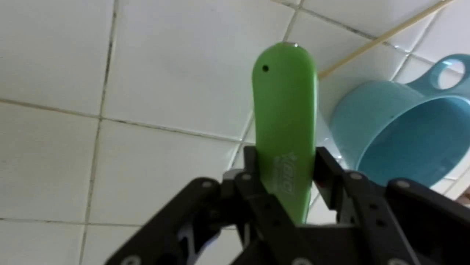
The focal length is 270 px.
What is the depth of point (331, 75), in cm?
22.1
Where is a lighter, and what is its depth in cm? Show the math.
Position in the image: (284, 106)
Edges: (255, 132), (314, 133)
Apparent size = sqrt((314 - 255)^2 + (133 - 132)^2) = 59 px
Real size ≈ 3.2 cm
Depth = focal length * real size / apparent size = 270 * 3.2 / 59 = 14.6 cm
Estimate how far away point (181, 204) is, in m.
0.104
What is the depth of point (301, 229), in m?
0.093
